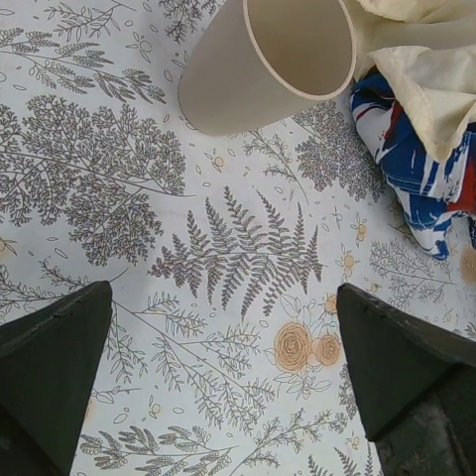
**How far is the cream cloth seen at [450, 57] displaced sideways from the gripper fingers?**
17.3 cm right

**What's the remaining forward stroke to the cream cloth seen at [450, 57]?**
Approx. 21.8 cm

